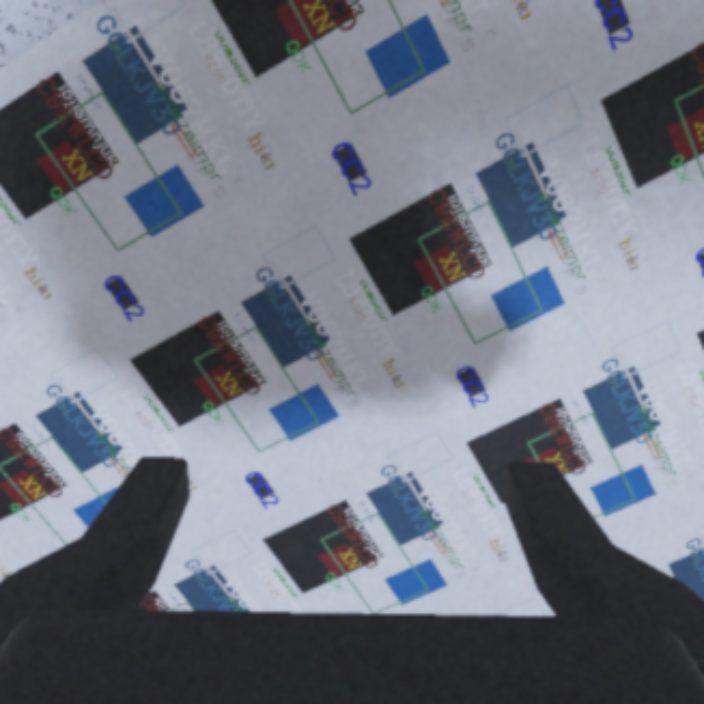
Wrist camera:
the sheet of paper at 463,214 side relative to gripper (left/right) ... right
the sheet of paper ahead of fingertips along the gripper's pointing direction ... 3.5 cm
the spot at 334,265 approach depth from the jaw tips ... 3.5 cm
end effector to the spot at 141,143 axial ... 3.4 cm
